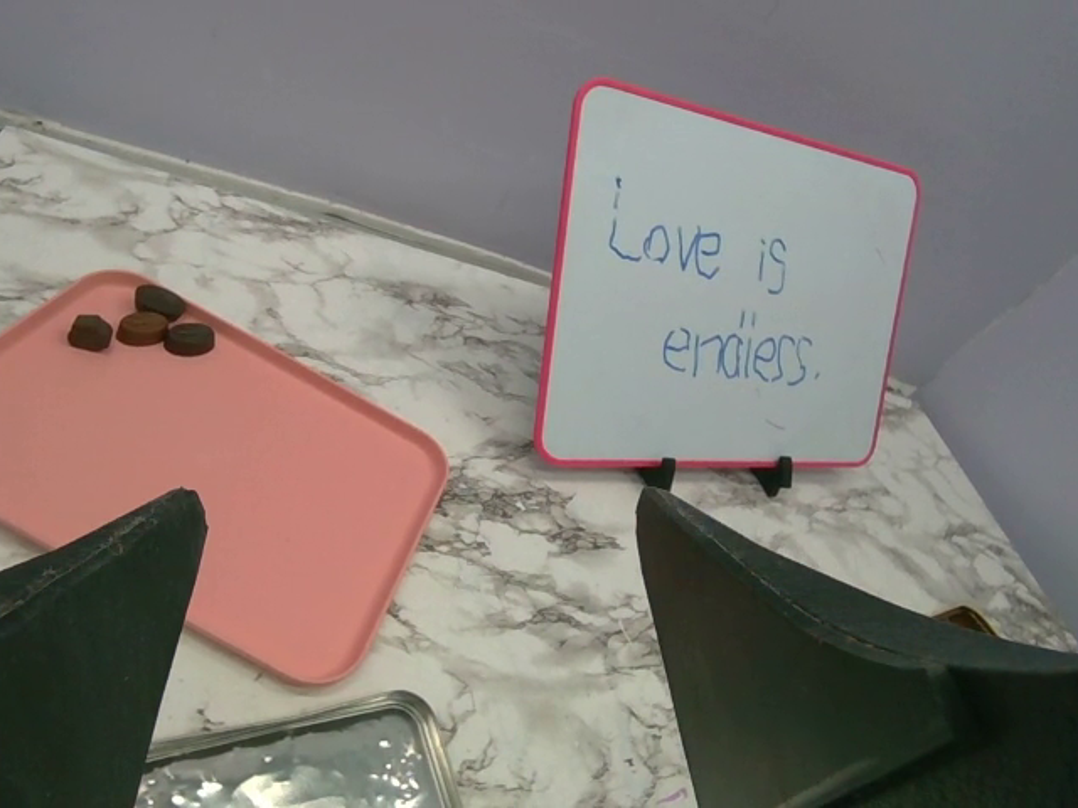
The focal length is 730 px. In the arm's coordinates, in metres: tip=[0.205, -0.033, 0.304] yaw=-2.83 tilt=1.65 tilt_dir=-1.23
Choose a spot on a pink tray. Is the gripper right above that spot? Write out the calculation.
Pink tray: at (51, 433)
Going straight down, the gripper lands: below the picture
Gap right in the picture ≈ -0.145 m
Gap up in the picture ≈ 0.221 m
Picture right, in the arm's axes = (cos(yaw), sin(yaw)) = (cos(-2.83), sin(-2.83)) = (-0.952, -0.307)
Picture up, in the arm's axes = (-sin(yaw), cos(yaw)) = (0.307, -0.952)
Move = gap right * picture right + gap up * picture up = -0.145 * (-0.952, -0.307) + 0.221 * (0.307, -0.952) = (0.206, -0.166) m
Goal = tip + move = (0.205, -0.033) + (0.206, -0.166) = (0.411, -0.199) m
Distance to move = sqrt(0.206^2 + (-0.166)^2) = 0.265 m
Lined up (within 0.02 m)? 0.265 >= 0.02, so no
